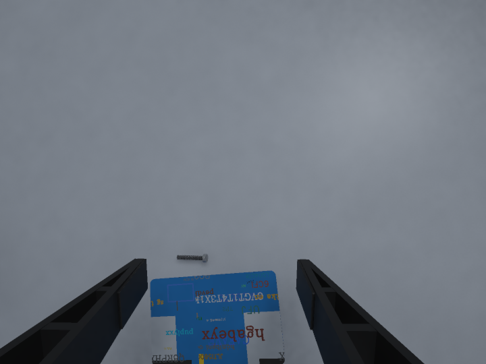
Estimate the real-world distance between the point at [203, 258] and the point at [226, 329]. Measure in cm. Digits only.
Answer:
4.6
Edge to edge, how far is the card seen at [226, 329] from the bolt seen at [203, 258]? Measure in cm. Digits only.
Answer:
0.8
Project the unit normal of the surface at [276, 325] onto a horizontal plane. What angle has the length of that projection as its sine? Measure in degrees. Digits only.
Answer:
0
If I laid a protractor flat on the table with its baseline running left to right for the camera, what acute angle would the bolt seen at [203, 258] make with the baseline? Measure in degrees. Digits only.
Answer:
1
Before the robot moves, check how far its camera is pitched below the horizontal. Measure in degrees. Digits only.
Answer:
75
